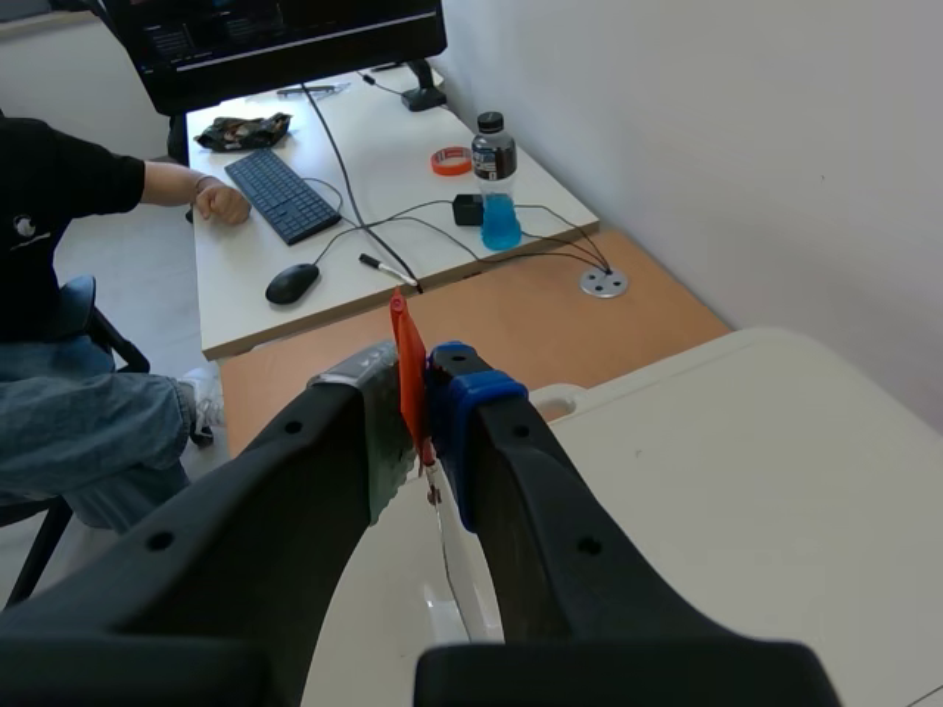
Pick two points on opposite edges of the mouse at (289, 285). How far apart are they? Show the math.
Real span ≈ 9.2 cm
Endpoints: (272, 303), (310, 265)
Apparent span = √((310 − 272)² + (303 − 265)²) = 54 px
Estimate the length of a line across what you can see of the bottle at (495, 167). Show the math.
Real span ≈ 22.7 cm
Endpoints: (492, 112), (500, 249)
Apparent span = √((500 − 492)² + (249 − 112)²) = 137 px
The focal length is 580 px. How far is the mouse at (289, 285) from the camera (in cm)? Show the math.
Depth = focal length × real span ÷ apparent span = 580 × 9.2 ÷ 54 = 98.8 cm
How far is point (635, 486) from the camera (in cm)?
42.2
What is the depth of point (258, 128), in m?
1.36
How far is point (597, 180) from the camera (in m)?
1.03
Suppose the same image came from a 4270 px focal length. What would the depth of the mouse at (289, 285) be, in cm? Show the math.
Depth = focal length × real span ÷ apparent span = 4270 × 9.2 ÷ 54 = 727.5 cm
